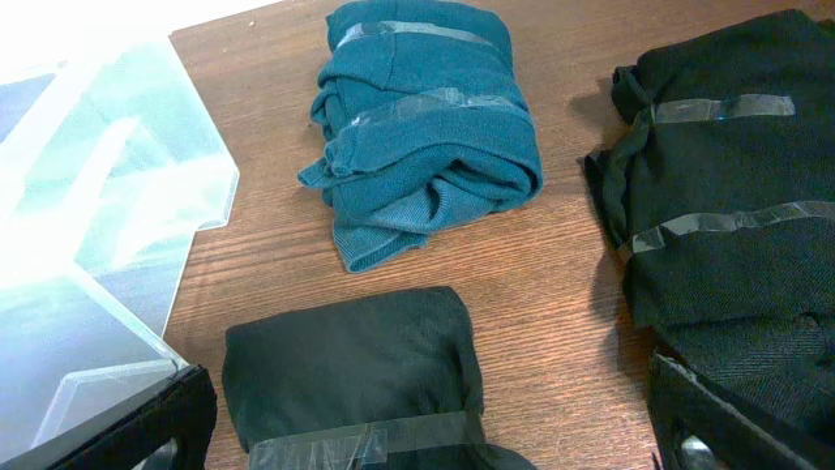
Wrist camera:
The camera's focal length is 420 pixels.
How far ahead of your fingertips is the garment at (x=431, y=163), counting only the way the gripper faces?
About 147 mm along the axis.
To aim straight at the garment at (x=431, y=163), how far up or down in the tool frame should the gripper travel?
Jog 12 mm up.
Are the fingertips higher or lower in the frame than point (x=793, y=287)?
In the frame, the fingertips appear lower than point (x=793, y=287).
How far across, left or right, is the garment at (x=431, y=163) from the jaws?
Maybe 8 mm right.
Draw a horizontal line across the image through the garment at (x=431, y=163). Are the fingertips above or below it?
The fingertips appear below the garment at (x=431, y=163) in the image.
